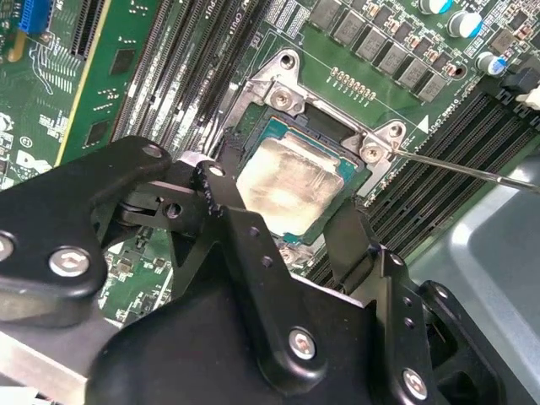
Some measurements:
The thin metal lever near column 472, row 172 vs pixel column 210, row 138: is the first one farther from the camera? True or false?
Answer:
False
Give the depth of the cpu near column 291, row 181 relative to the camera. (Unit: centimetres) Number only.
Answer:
15.1
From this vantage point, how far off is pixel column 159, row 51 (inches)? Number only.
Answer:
5.0
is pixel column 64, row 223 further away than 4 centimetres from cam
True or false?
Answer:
True
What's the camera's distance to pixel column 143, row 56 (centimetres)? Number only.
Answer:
12.5
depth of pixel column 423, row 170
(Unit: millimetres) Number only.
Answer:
155
